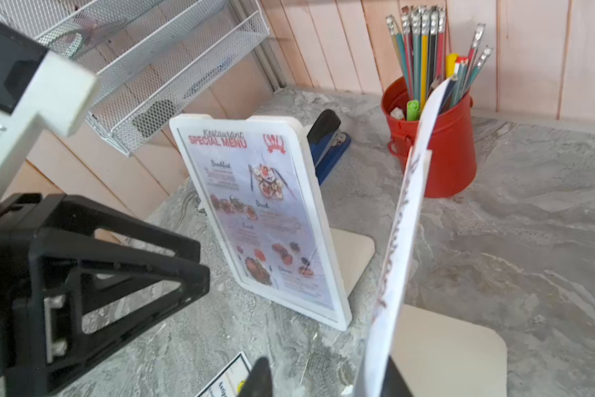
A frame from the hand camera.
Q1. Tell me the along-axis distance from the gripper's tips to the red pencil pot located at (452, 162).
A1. Around 302 mm

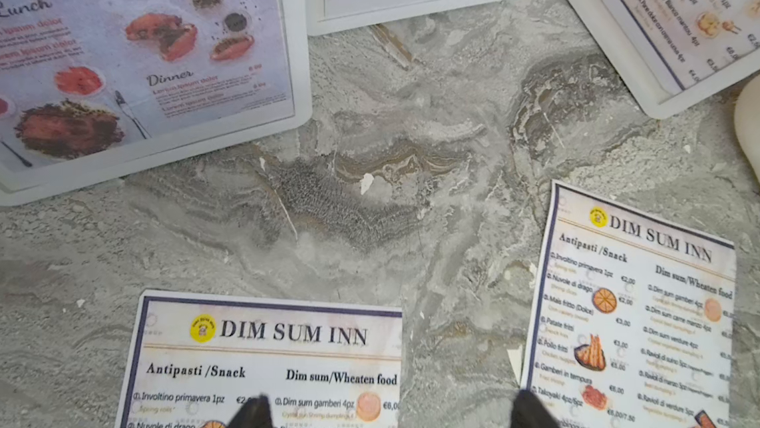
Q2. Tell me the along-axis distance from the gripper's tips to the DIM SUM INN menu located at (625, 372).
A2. Around 124 mm

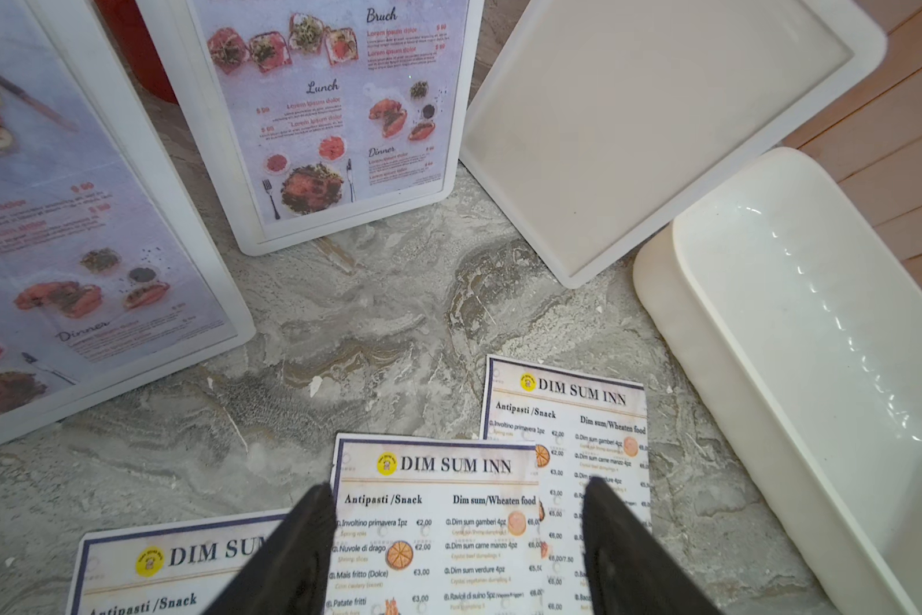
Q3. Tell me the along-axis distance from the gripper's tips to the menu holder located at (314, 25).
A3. Around 157 mm

